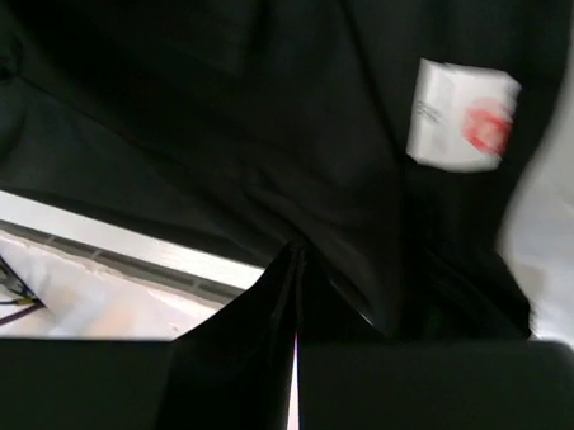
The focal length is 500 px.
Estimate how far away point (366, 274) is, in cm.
20.0
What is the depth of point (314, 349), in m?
0.033
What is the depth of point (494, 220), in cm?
16.6
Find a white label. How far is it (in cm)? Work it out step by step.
Position in the image: (462, 114)
Edge pixels: (411, 111), (509, 126)
Size in the image = sqrt((509 - 411)^2 + (126 - 111)^2) = 99 px
Actual size ≈ 2.8 cm
Depth = focal length * actual size / size in the image = 500 * 2.8 / 99 = 14.1 cm
